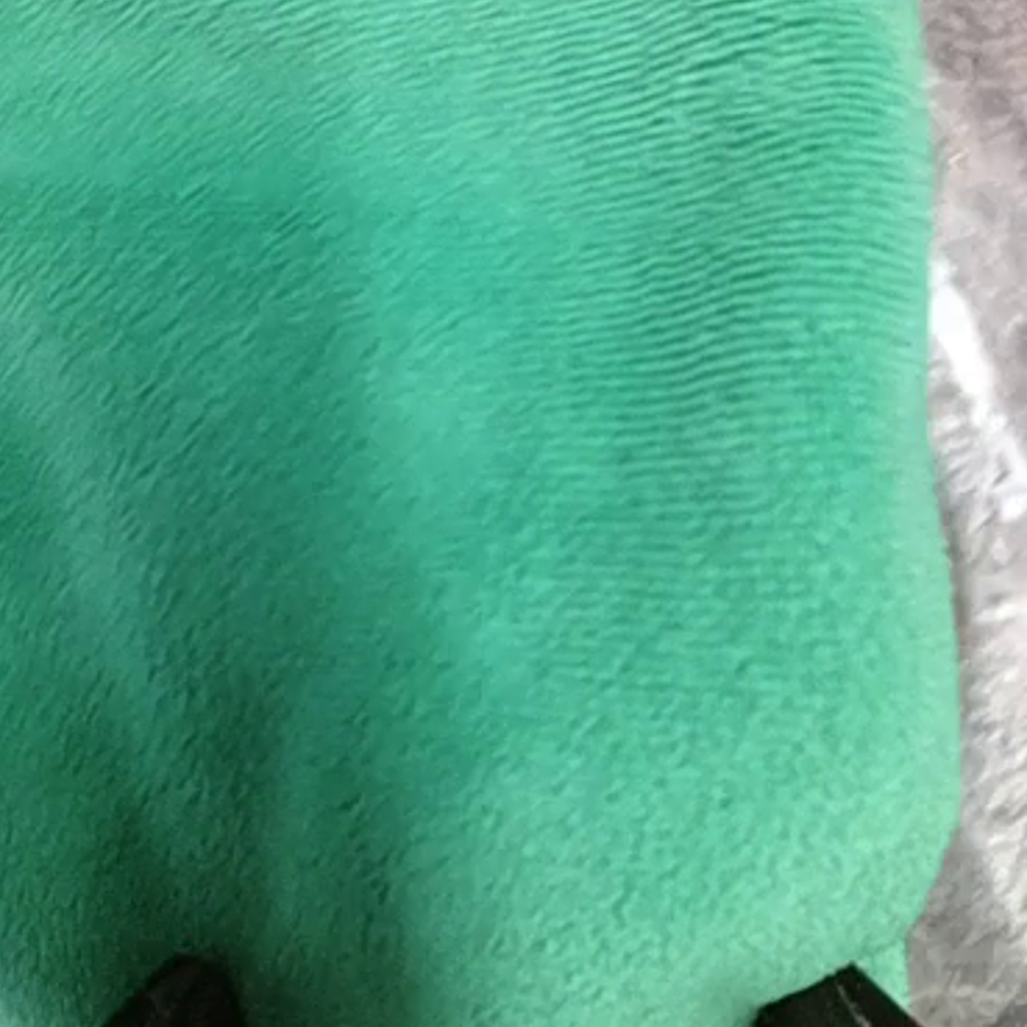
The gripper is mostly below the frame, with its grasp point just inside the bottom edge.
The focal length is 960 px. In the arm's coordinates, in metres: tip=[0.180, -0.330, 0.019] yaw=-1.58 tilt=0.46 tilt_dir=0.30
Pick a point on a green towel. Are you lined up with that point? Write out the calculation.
Green towel: pixel (313, 466)
Where the gripper would land: (502, 1001)
Error right in the image: about -0.017 m
Error up in the image: about 0.057 m
Image right, in the arm's axes = (cos(yaw), sin(yaw)) = (cos(-1.58), sin(-1.58)) = (-0.009, -1.000)
Image up, in the arm's axes = (-sin(yaw), cos(yaw)) = (1.000, -0.009)
Move = error right * image right + error up * image up = -0.017 * (-0.009, -1.000) + 0.057 * (1.000, -0.009) = (0.057, 0.016) m
Target = tip + move = (0.180, -0.330) + (0.057, 0.016) = (0.237, -0.314) m
Distance to move = sqrt(0.057^2 + 0.016^2) = 0.059 m
Lined up (within 0.02 m)? 0.059 >= 0.02, so no
